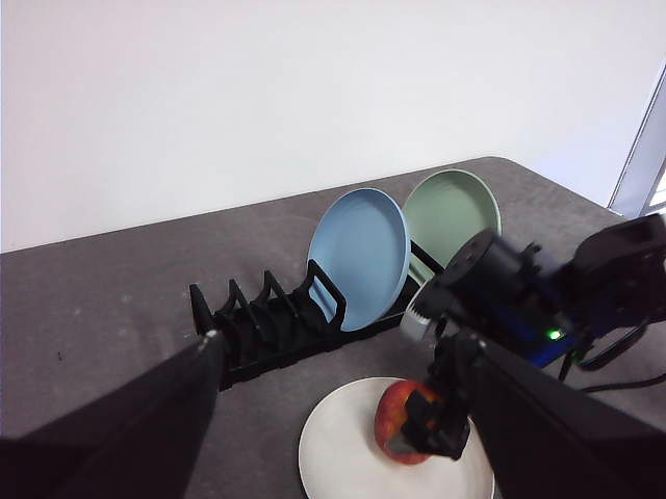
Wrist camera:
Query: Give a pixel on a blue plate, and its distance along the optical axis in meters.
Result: (359, 259), 0.668 meters
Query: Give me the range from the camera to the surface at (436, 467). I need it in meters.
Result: About 0.507 meters
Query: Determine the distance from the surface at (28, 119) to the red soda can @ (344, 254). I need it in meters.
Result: Not in this picture
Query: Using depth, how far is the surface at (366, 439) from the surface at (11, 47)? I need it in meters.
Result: About 0.699 meters
